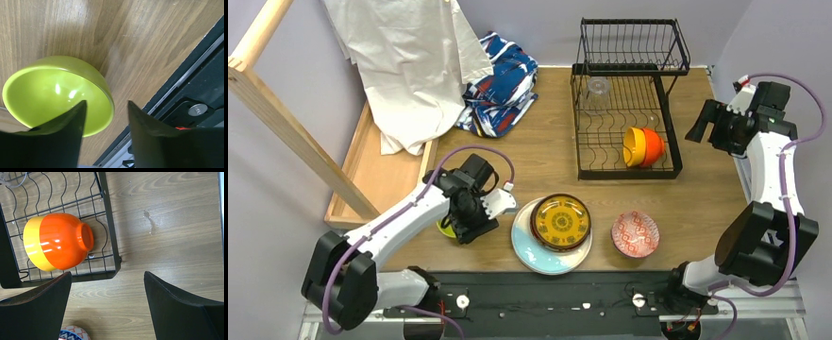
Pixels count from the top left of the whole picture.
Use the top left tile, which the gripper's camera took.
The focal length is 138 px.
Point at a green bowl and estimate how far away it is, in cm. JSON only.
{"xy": [53, 90], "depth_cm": 19.5}
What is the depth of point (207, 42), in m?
0.164
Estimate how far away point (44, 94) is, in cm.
18.9
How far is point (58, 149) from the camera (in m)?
0.069
